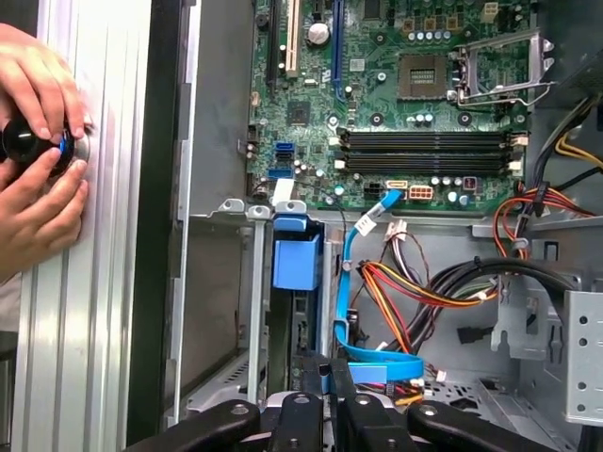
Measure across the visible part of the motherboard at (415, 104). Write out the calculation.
Real size ≈ 24.1 cm
Endpoints: (251, 97), (526, 109)
Apparent size = √((526 - 251)² + (109 - 97)²) = 275 px
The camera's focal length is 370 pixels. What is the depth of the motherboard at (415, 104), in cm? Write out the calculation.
Distance = focal length × real size / apparent size = 370 × 24.1 / 275 = 32.4 cm
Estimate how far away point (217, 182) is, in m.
0.286
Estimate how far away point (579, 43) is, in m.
0.248
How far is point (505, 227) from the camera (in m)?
0.296
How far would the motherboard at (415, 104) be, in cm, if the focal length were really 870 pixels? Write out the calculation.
Distance = focal length × real size / apparent size = 870 × 24.1 / 275 = 76.2 cm
